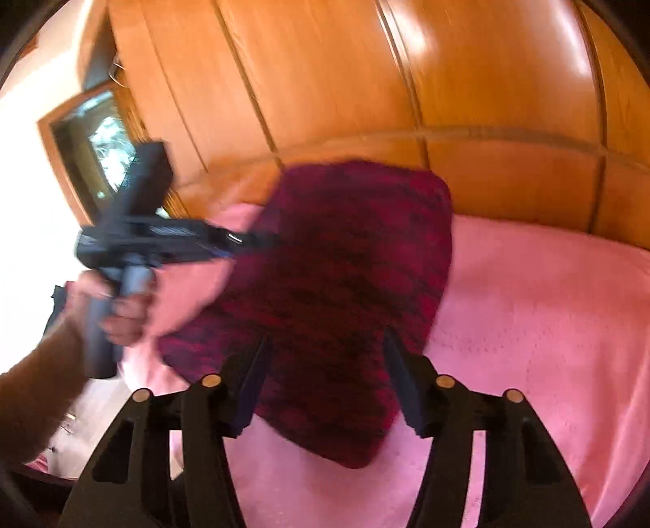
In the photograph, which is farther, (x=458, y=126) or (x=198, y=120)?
(x=198, y=120)

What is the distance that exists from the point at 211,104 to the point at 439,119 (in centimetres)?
68.6

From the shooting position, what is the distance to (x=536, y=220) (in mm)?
391

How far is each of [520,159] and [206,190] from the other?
1058 mm

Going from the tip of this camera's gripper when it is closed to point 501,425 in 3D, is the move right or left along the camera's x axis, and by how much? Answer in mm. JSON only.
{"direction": "right", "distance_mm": 54}

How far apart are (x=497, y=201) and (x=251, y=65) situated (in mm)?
685

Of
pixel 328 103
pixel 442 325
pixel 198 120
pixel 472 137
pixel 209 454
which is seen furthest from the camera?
pixel 198 120

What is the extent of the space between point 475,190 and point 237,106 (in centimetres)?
67.4

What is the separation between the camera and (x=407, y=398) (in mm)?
82

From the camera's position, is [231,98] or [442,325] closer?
[442,325]

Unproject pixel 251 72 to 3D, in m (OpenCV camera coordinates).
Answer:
(-0.197, -0.527, 0.498)

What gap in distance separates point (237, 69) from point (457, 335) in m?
0.791

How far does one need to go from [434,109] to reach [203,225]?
0.468 metres

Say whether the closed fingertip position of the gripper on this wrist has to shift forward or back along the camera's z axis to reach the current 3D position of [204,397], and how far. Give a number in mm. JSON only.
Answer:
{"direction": "back", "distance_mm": 63}

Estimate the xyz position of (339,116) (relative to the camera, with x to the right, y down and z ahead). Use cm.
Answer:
(3.2, -34.8, 49.5)

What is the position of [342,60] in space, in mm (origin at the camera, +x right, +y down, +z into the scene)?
(36, -438, 391)

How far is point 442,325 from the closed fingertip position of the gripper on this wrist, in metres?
0.196

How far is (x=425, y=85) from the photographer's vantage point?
35.6 cm

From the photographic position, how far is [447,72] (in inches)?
12.37

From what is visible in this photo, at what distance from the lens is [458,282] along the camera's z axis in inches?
12.12

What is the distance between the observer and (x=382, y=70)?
37.4 centimetres

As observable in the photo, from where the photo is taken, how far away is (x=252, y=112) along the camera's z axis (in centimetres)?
59.2

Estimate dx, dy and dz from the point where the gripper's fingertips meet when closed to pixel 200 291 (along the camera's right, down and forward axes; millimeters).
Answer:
(-241, 5, 311)

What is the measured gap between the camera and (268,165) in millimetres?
696

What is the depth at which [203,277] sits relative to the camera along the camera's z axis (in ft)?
1.576

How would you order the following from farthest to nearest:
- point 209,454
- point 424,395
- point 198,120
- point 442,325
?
point 198,120 > point 442,325 > point 424,395 > point 209,454
